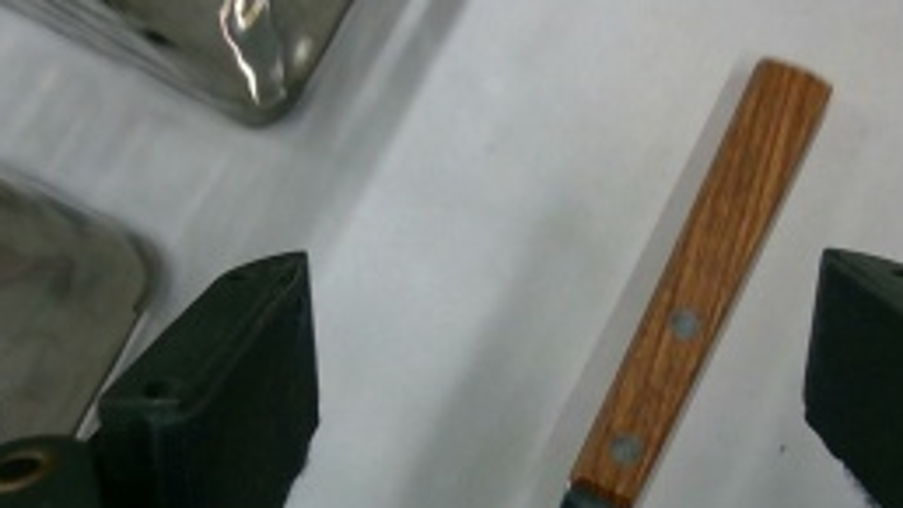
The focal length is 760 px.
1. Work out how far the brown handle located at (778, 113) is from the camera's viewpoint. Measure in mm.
157 mm.
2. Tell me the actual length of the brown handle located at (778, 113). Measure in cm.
9 cm.
